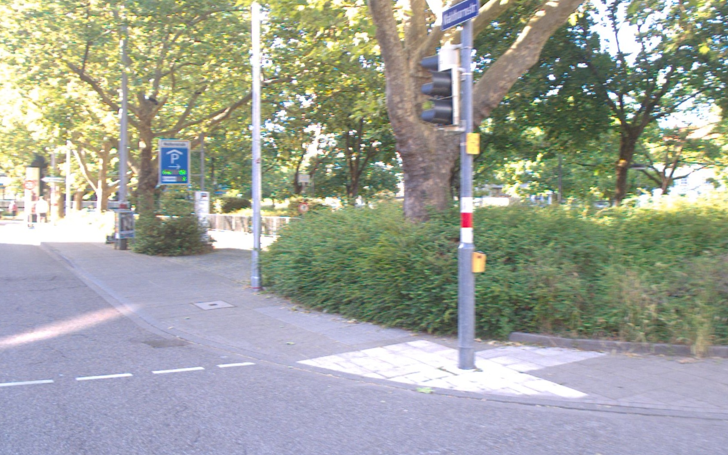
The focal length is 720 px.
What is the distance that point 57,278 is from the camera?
55.1 feet

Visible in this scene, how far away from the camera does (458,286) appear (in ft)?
28.7

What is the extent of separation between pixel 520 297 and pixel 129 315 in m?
6.37

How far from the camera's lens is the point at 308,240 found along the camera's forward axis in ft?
37.6

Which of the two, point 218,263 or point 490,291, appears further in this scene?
point 218,263

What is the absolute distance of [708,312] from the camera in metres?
7.66

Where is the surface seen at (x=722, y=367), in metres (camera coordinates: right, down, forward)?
(3.53, 1.32, 7.01)

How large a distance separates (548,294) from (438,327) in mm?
1444

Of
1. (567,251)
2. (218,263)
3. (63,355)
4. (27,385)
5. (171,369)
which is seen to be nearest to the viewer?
(27,385)

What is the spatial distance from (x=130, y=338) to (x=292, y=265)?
297 centimetres

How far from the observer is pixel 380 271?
377 inches

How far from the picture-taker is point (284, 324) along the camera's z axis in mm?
9997

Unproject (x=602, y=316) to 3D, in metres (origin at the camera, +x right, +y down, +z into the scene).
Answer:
(2.68, 0.96, 8.07)

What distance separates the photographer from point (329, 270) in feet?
35.7

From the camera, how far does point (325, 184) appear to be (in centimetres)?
6261

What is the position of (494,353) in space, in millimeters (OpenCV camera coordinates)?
(1420, 1298, 7822)

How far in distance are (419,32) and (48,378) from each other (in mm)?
6568

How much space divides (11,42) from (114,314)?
47.3 feet

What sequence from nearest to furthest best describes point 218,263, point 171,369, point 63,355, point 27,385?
1. point 27,385
2. point 171,369
3. point 63,355
4. point 218,263

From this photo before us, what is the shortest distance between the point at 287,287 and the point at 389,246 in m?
2.98

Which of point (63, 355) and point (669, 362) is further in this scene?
point (63, 355)

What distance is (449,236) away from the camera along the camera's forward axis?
9.62 m

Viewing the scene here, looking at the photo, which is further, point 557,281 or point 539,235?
point 539,235
